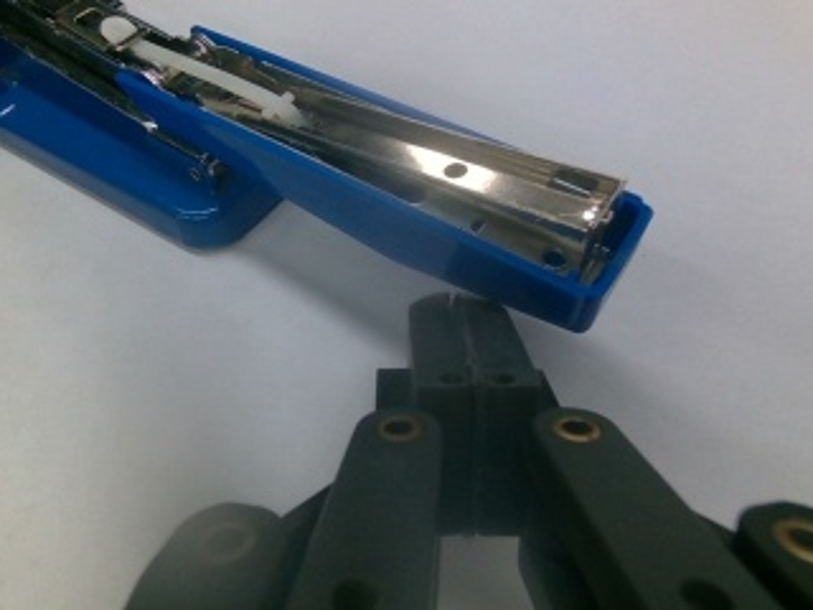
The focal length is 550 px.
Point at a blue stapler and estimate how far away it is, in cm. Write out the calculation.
Position in the image: (199, 130)
Edge pixels: (207, 248), (277, 57)
Size in the image = √((277 - 207)² + (248 - 57)²) = 203 px
True size ≈ 4.6 cm
Depth = focal length · true size / size in the image = 550 · 4.6 / 203 = 12.5 cm
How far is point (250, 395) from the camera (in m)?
0.113
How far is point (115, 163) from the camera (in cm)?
13.6
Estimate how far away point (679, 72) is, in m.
0.172
